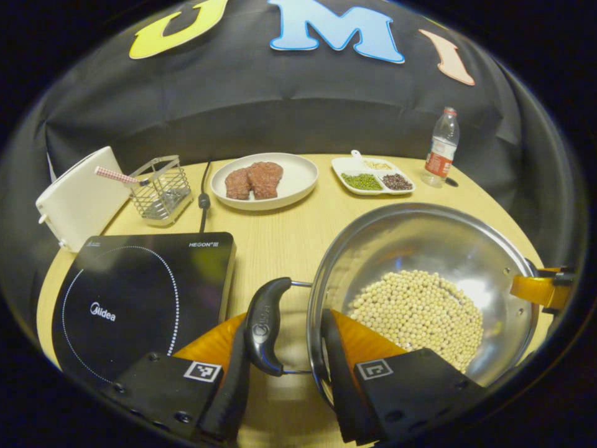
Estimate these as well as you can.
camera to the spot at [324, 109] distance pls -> 37.6 centimeters
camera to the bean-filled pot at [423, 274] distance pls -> 19.2 centimeters
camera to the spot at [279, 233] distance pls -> 26.0 centimeters
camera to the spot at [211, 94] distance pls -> 32.9 centimeters
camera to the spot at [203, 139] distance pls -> 40.7 centimeters
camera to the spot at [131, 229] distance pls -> 28.0 centimeters
